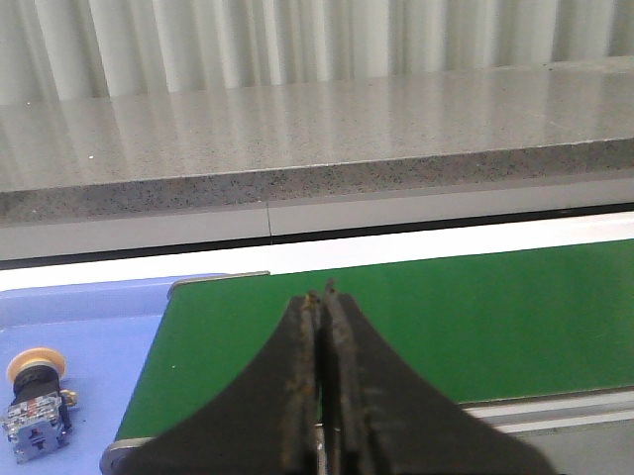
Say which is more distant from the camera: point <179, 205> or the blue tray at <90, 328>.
point <179, 205>
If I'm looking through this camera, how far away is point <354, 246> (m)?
0.543m
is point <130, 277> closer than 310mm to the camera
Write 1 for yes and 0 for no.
0
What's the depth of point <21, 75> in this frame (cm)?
101.5cm
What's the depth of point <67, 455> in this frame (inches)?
12.6in
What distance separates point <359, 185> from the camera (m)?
0.551m
